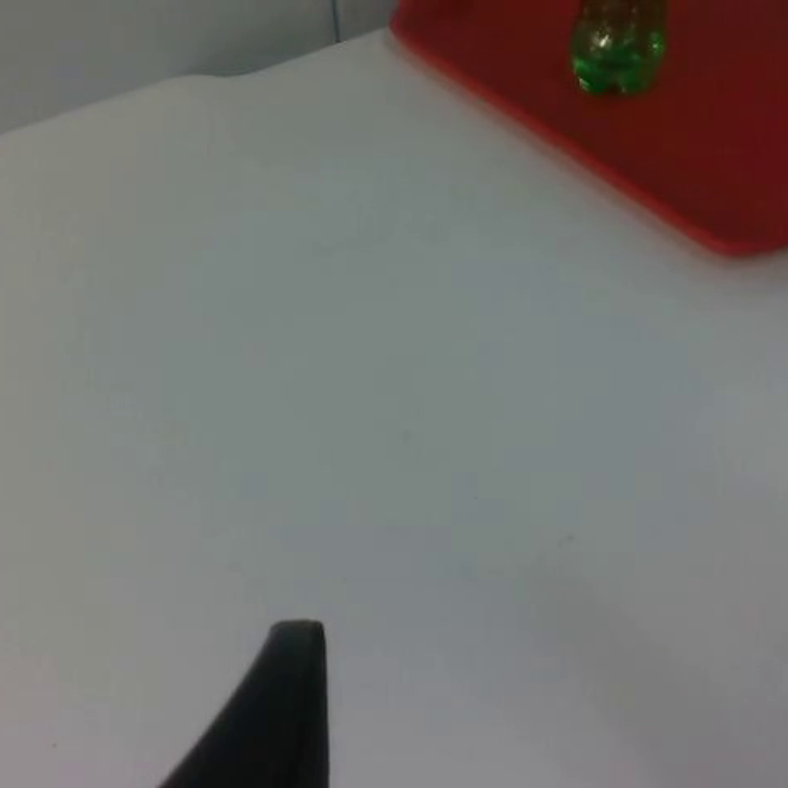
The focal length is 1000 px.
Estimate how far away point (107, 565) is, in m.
0.47
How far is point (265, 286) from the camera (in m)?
0.59
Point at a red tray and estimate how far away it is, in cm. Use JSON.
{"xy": [746, 146], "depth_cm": 62.6}
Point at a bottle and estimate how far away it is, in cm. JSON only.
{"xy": [618, 41], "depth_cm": 64.5}
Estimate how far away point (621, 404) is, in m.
0.51
